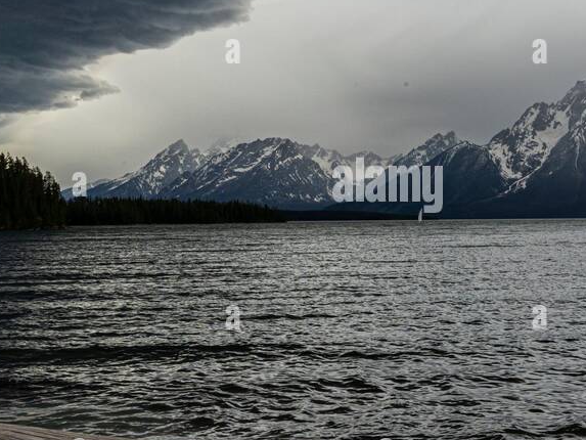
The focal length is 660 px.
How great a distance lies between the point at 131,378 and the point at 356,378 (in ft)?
28.9

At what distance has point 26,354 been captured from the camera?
33.0 meters

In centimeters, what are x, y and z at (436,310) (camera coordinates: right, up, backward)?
(1016, -643, -4537)

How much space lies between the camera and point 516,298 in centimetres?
5124

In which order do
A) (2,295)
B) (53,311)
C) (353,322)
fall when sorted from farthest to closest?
1. (2,295)
2. (53,311)
3. (353,322)

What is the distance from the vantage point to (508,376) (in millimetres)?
24808

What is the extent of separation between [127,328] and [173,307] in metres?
9.98

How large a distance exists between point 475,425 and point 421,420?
5.41 ft

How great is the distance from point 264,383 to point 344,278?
4800 centimetres

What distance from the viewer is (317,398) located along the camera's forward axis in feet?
73.9

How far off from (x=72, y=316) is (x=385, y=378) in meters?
27.4

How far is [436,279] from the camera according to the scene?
6923 centimetres

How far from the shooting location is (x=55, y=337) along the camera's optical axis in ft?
124

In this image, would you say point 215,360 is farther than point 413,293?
No

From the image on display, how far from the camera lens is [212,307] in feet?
163

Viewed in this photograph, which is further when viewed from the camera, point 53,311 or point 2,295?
point 2,295

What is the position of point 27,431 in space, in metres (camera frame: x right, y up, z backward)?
(-4.14, -3.38, -11.17)

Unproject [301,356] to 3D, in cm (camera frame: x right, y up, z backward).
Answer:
(50, -627, -3026)

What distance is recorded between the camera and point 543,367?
25804mm

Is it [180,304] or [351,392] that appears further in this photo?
[180,304]

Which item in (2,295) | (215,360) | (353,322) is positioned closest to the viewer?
(215,360)

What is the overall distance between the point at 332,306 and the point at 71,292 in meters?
25.5

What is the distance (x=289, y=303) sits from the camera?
2027 inches
